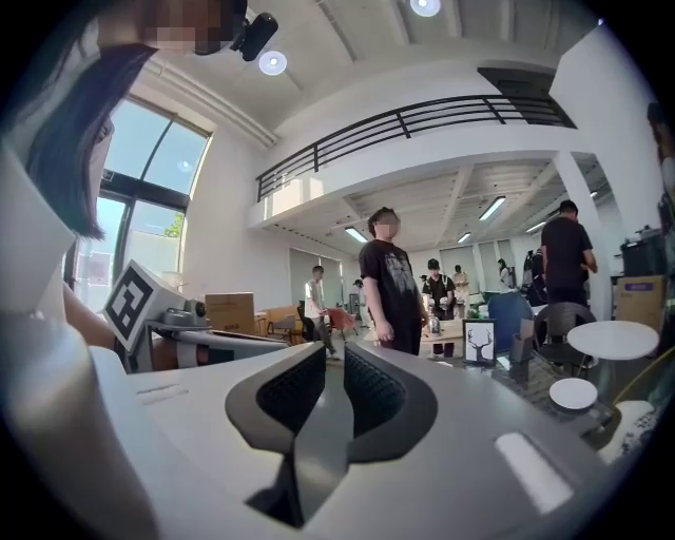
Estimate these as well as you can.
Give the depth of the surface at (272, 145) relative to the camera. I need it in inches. ~132.2 in
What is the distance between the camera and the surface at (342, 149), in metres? ~2.308 m
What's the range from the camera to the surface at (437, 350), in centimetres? ~212.3 cm
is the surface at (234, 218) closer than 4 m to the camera Yes
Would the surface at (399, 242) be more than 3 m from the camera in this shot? Yes
